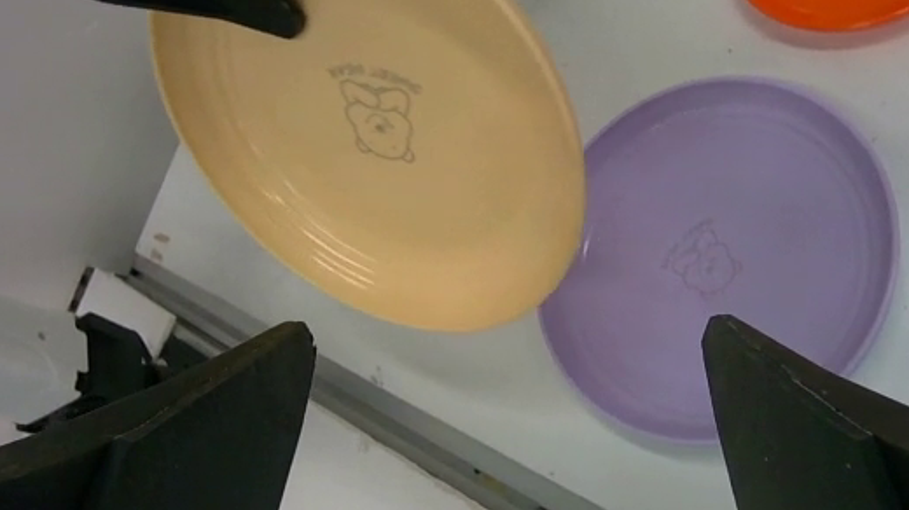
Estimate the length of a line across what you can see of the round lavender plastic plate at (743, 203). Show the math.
Physical span ≈ 19.8 cm
Edges: (675, 440), (780, 83)
Span in pixels = √((780 − 675)² + (440 − 83)²) = 372 px
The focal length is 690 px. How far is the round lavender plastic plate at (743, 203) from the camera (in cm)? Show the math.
Depth = focal length × physical span / span in pixels = 690 × 19.8 / 372 = 36.7 cm
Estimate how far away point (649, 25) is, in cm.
45.8
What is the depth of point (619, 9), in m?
0.476
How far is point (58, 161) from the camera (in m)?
0.741
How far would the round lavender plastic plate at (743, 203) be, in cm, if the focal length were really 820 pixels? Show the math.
Depth = focal length × physical span / span in pixels = 820 × 19.8 / 372 = 43.6 cm
